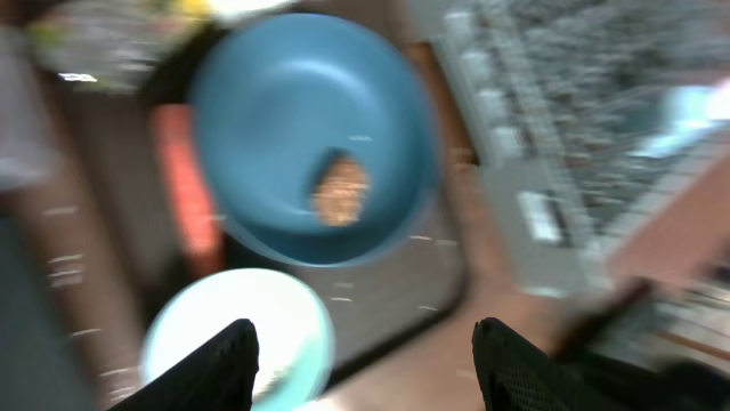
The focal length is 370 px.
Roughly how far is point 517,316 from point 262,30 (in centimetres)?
40.0

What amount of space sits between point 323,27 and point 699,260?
28.46 inches

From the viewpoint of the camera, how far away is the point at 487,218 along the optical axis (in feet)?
1.397

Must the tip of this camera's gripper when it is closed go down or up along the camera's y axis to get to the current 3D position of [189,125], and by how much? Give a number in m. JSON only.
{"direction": "up", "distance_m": 0.095}

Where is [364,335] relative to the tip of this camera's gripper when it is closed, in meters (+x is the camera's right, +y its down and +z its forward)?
(-0.002, 0.087, 0.252)

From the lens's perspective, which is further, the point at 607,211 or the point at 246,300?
the point at 607,211

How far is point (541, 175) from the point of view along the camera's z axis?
0.351m

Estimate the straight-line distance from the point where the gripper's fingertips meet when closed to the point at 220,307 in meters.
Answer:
0.206

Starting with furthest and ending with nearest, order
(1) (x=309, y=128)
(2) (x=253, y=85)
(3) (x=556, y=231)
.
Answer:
(3) (x=556, y=231) → (1) (x=309, y=128) → (2) (x=253, y=85)

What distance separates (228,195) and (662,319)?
61.7 cm

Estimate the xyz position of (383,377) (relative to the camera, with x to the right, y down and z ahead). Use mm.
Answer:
(15, 165, 355)

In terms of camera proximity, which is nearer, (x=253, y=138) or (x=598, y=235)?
(x=253, y=138)

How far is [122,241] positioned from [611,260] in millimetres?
586

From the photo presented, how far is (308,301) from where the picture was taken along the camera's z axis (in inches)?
10.98

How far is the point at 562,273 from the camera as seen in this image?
379 millimetres

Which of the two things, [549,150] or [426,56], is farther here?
[426,56]

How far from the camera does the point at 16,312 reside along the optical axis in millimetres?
243

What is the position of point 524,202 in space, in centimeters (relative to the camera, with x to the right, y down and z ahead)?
(16.1, -0.3, 38.0)

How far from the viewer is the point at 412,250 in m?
0.377

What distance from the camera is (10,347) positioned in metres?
0.240

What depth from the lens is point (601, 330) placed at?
48.2 cm

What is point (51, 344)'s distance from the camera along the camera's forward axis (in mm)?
249

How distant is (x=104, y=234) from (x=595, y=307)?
564mm

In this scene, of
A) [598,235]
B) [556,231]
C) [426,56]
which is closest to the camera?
[556,231]

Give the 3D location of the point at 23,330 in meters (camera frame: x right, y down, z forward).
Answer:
(-0.229, 0.083, 0.243)

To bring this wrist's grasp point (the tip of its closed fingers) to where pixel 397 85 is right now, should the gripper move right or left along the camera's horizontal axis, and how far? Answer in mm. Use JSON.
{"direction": "right", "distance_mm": 28}

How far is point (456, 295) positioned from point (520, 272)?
0.088 m
